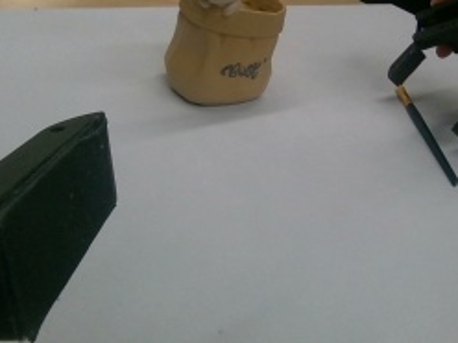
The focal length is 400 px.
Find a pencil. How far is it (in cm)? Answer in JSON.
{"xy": [401, 91], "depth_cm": 40.2}
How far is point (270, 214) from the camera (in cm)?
22.7
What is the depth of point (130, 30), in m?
0.384
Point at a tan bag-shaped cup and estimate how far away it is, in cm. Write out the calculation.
Location: (222, 47)
Opposite edges: (176, 33), (269, 56)
Span in the image = √((269 − 176)² + (56 − 33)²) = 96 px
Actual span ≈ 7.0 cm
Distance from the camera = focal length × actual span / span in the image = 400 × 7.0 / 96 = 29.2 cm
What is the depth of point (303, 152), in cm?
28.7
